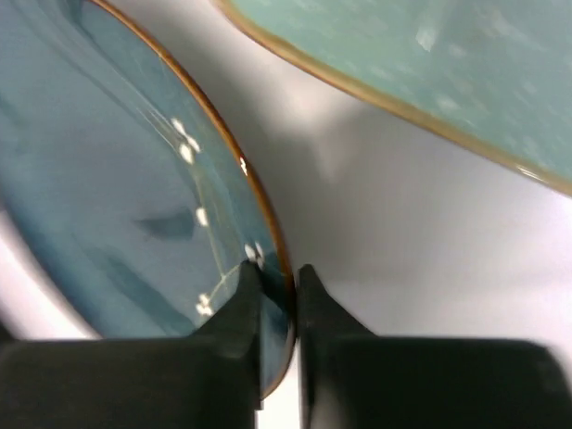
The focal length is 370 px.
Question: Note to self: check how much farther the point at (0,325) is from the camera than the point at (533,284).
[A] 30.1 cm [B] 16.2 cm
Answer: A

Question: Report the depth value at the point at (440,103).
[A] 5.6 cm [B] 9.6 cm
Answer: B

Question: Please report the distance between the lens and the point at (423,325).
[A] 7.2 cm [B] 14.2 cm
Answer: B

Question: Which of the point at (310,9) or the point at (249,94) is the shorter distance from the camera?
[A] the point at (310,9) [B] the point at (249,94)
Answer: A

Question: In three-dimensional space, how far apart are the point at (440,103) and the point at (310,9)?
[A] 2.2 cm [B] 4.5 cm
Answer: B

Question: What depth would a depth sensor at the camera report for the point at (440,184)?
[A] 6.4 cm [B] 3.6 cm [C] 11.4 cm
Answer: C

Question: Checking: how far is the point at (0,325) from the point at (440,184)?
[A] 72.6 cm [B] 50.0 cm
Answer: B

